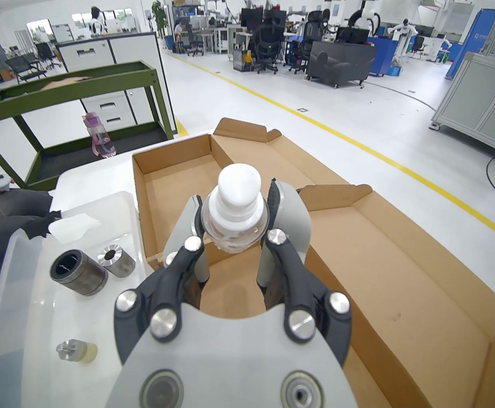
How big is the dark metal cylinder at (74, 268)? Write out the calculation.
Actual span ≈ 8.4 cm
Edges: (55, 259), (104, 284)
Apparent span = √((104 - 55)² + (284 - 259)²) = 55 px
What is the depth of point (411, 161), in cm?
155.8
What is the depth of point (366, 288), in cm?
23.7
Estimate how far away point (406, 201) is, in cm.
121.2
